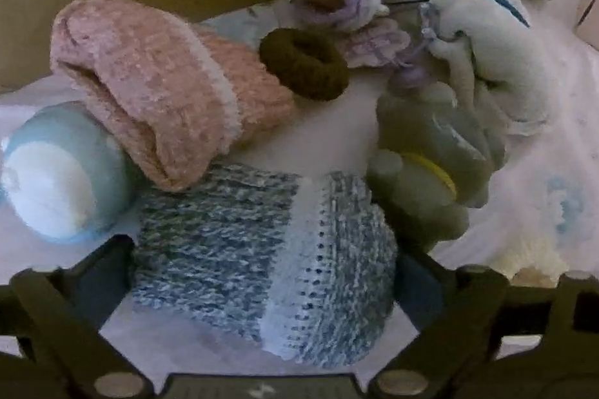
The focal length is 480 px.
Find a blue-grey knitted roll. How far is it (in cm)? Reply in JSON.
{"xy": [260, 270], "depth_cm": 12.7}
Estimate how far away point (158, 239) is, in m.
0.139
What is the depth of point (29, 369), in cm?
5.8
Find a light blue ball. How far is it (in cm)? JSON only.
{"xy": [60, 173], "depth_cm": 13.1}
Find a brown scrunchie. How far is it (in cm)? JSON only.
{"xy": [305, 60], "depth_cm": 19.3}
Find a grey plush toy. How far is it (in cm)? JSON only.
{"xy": [428, 154], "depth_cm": 16.0}
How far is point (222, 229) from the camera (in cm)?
13.4
